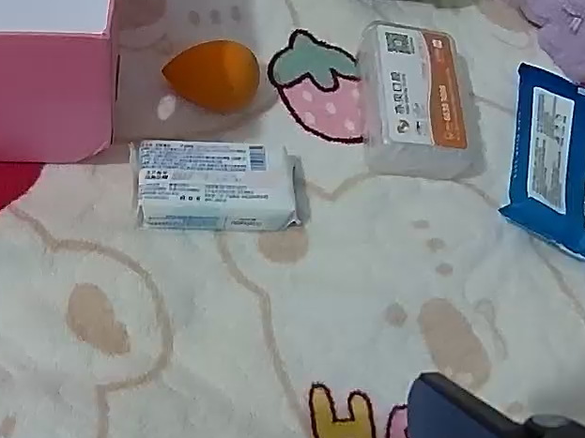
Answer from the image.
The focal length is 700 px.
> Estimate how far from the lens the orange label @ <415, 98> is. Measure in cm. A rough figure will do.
Maybe 38 centimetres.
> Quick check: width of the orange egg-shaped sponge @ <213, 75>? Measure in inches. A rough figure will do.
About 2 inches, judging by the image.
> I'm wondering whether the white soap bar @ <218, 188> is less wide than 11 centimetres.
Yep
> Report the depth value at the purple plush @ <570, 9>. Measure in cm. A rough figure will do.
The camera is 42 centimetres from the purple plush @ <570, 9>.
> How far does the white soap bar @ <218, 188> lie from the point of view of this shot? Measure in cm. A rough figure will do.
Close to 36 centimetres.
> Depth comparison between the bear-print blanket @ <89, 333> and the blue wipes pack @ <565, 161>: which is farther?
That's the blue wipes pack.
